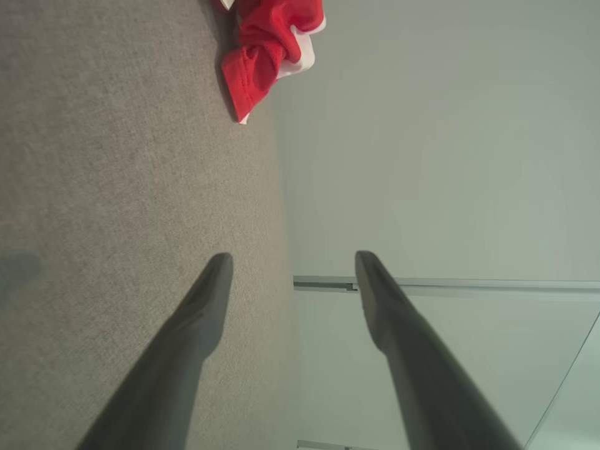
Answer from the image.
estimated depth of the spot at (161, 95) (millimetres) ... 171
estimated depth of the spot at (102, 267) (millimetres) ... 137
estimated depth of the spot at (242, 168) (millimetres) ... 282
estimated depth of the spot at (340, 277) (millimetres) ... 963
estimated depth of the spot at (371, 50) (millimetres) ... 668
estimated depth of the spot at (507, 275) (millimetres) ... 872
